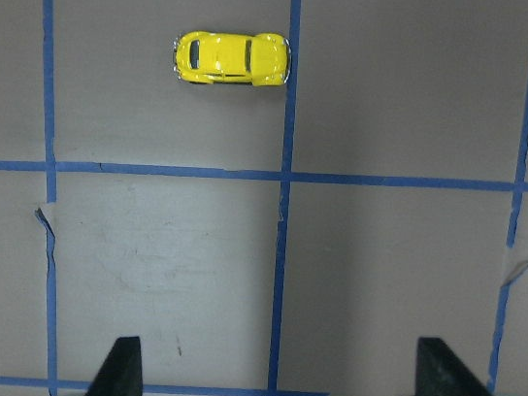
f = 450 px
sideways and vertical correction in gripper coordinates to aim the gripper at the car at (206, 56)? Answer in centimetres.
4.5 cm to the left; 15.2 cm up
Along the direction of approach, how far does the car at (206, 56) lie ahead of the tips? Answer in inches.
11.2 in
